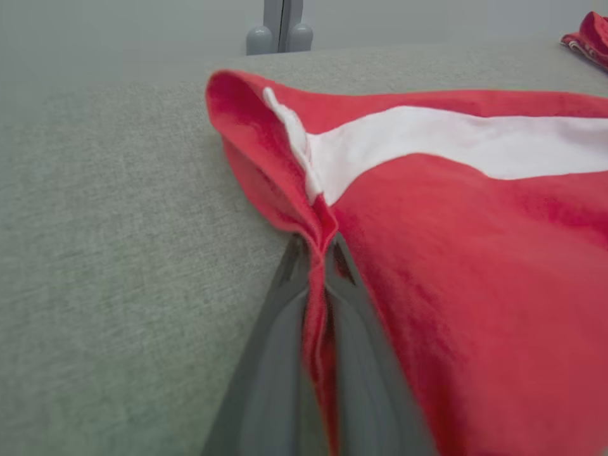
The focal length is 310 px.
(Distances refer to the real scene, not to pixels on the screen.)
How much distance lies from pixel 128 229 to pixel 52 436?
69 mm

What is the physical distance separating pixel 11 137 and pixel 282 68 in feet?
0.52

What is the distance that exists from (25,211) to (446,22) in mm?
677

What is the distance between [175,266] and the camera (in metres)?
0.12

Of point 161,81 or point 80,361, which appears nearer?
point 80,361

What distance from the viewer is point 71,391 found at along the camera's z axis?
94 millimetres

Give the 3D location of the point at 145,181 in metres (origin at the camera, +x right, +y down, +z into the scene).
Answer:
(-0.070, -0.021, 0.141)

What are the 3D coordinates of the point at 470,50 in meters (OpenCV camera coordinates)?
(0.158, -0.170, 0.278)

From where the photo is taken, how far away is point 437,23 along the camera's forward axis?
0.54m

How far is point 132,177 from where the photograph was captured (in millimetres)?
141

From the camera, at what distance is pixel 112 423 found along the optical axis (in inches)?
3.57

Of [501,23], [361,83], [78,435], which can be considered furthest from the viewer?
[501,23]

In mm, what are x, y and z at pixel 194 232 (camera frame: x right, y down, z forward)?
(-44, 2, 127)

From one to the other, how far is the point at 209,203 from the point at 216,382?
7.1 centimetres

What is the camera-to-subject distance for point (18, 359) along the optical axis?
97 millimetres

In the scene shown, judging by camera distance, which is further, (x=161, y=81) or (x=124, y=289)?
(x=161, y=81)

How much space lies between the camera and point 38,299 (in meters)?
0.11

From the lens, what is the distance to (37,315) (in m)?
0.10

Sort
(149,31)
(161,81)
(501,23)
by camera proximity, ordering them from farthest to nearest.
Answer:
(501,23)
(149,31)
(161,81)

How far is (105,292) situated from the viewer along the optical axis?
0.363 feet

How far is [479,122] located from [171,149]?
0.584ft

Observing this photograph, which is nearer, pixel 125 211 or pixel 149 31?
pixel 125 211

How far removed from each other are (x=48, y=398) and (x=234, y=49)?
47.7 cm
